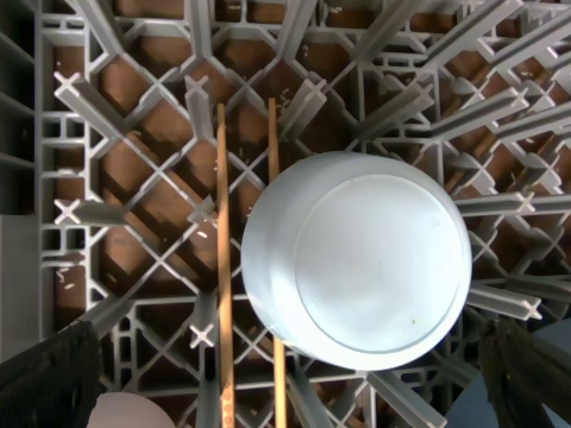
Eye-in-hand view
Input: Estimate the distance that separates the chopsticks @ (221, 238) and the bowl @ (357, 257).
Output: The distance from the chopsticks to the bowl is 93 millimetres.
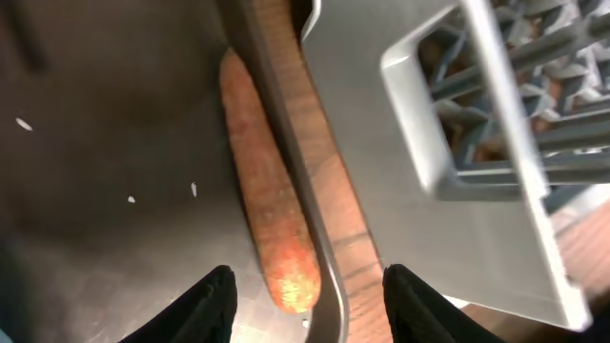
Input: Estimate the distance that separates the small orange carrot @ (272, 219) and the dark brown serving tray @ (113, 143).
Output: The distance from the small orange carrot to the dark brown serving tray is 81 millimetres.
